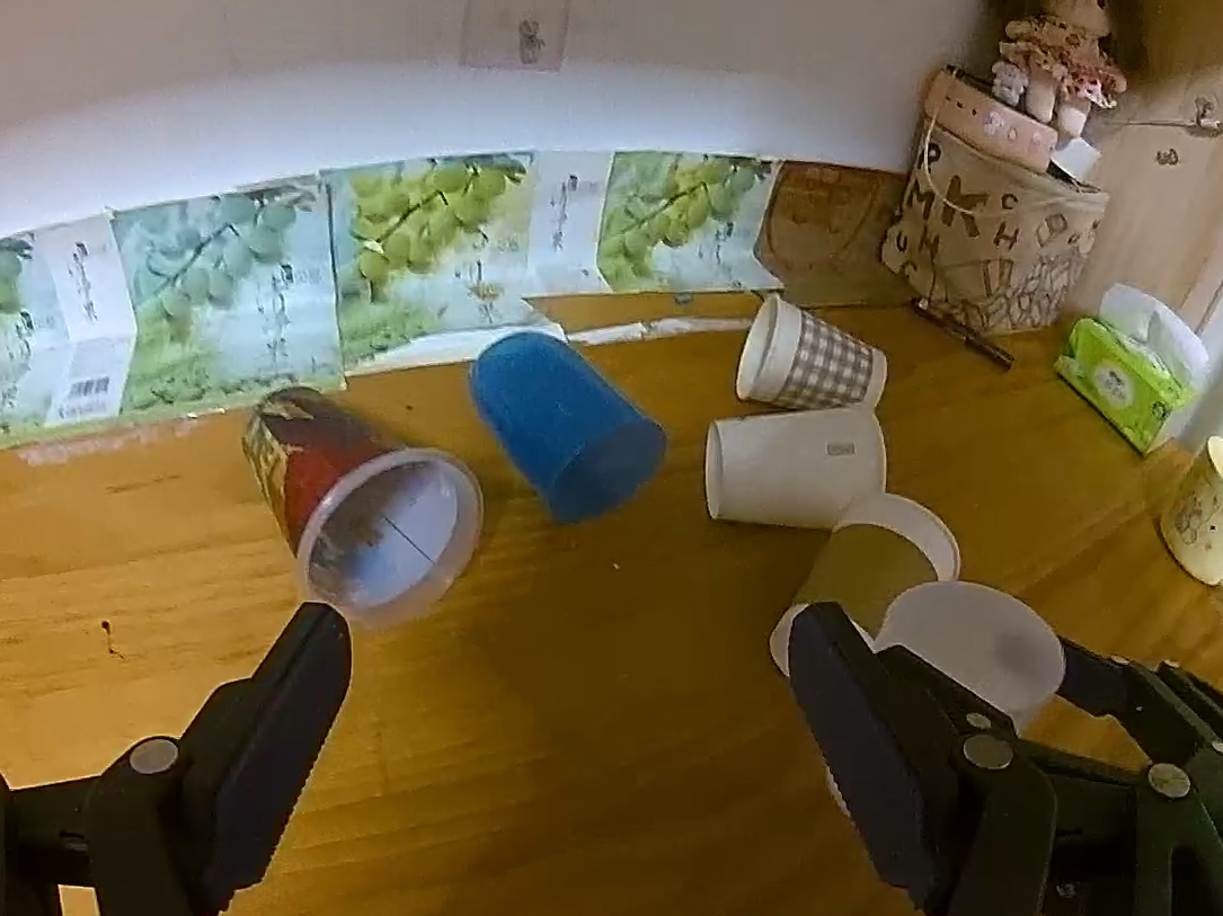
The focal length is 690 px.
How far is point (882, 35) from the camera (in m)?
0.49
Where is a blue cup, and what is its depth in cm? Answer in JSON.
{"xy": [563, 427], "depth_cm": 33.8}
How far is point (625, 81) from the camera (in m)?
0.46
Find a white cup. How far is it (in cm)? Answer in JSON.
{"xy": [980, 647], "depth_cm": 19.0}
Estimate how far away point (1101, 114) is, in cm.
46.5
